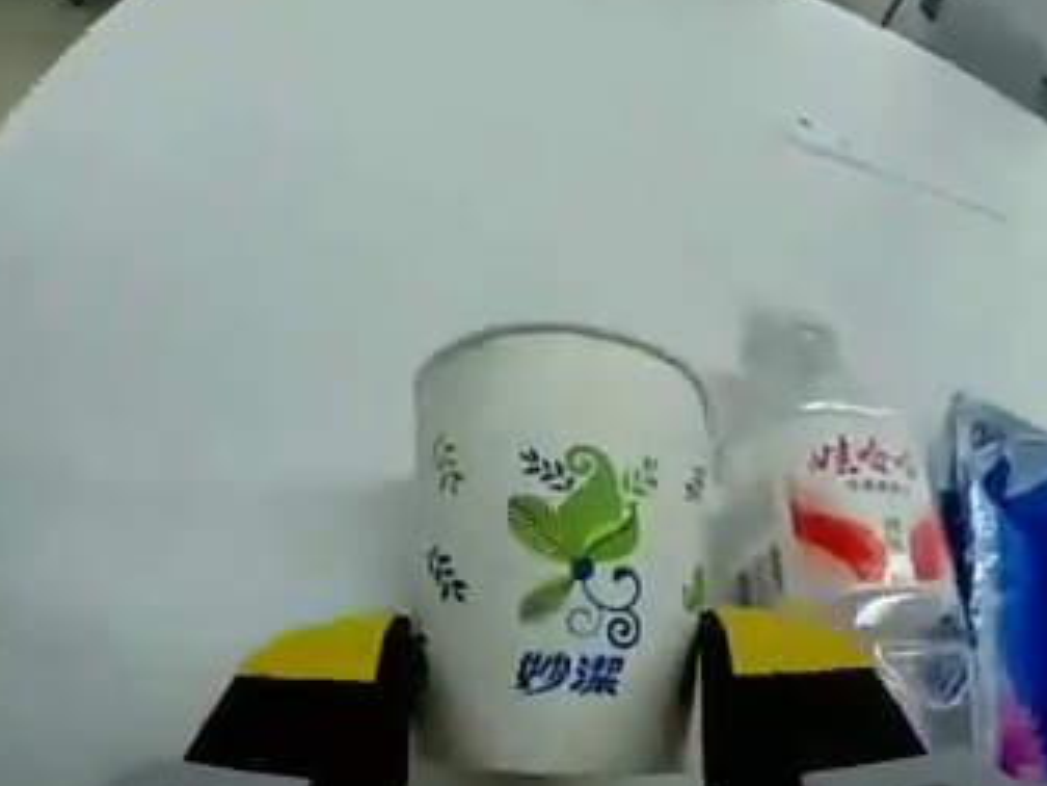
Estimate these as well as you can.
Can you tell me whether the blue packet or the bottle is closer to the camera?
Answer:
The bottle
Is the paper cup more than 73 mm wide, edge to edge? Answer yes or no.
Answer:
No
